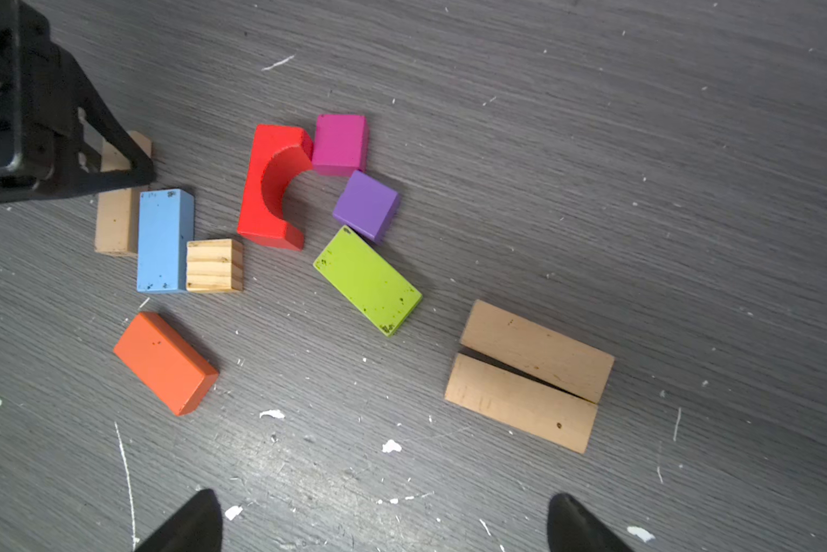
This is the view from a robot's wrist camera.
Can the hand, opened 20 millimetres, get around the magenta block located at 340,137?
No

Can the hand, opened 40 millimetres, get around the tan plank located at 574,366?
Yes

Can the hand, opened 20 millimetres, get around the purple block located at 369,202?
No

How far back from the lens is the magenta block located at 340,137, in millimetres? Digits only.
215

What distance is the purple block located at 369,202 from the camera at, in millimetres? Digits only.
209

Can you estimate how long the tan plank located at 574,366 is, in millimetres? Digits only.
75

